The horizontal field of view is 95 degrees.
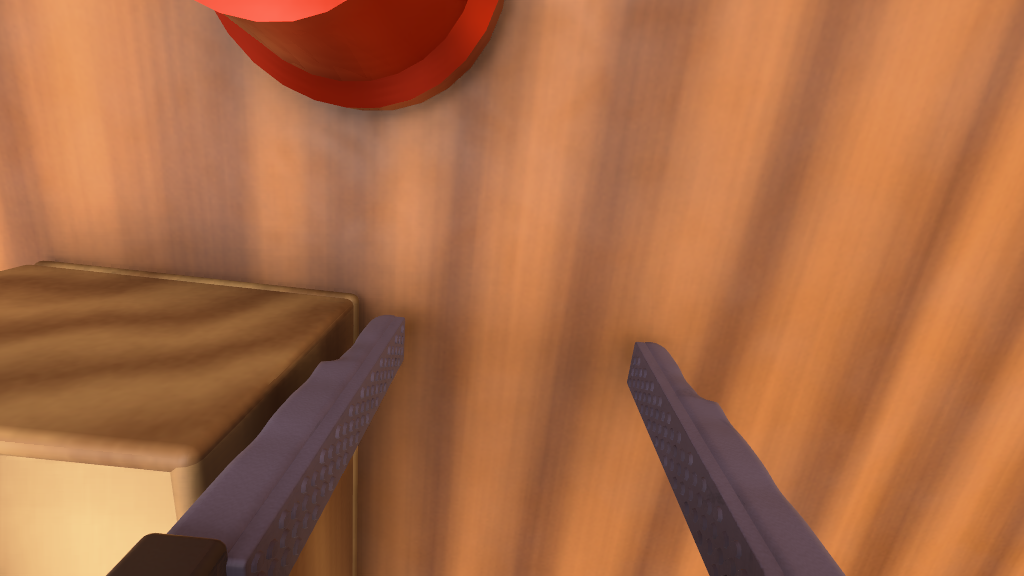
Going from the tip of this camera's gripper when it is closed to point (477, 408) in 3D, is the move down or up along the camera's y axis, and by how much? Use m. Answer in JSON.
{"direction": "down", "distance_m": 0.027}

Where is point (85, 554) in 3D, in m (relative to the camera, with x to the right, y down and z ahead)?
(-0.136, 0.085, 0.149)

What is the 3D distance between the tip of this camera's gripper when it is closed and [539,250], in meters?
0.037

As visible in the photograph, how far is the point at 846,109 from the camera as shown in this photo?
0.507 ft

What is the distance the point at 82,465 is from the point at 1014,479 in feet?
1.136

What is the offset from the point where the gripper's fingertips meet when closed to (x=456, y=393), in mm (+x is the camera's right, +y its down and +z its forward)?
(-25, 21, 23)

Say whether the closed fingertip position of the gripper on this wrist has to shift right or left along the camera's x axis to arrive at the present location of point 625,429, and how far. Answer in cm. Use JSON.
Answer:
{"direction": "right", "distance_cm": 4.5}

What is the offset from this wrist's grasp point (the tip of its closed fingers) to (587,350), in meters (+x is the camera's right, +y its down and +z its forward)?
(0.027, 0.002, 0.016)

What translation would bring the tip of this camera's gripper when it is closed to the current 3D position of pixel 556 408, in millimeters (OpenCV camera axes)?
(16, 27, 25)

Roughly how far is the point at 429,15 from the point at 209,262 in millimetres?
124

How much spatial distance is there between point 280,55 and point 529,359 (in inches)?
5.07

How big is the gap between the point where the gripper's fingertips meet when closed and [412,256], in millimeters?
52

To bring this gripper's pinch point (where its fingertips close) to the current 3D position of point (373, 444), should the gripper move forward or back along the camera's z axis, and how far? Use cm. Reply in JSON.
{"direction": "forward", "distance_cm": 3.2}

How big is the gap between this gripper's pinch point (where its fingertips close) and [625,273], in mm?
49

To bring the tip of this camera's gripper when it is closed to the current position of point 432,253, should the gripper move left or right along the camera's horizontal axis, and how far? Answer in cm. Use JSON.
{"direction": "left", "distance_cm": 3.2}

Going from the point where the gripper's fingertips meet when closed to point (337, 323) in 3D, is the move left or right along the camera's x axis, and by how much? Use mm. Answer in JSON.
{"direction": "left", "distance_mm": 60}

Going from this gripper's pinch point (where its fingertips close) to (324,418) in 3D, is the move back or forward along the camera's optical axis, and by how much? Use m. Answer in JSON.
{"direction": "back", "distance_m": 0.063}

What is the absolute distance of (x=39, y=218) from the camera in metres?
0.171

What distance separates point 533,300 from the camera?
0.581 ft

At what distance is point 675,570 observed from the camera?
21.6 centimetres
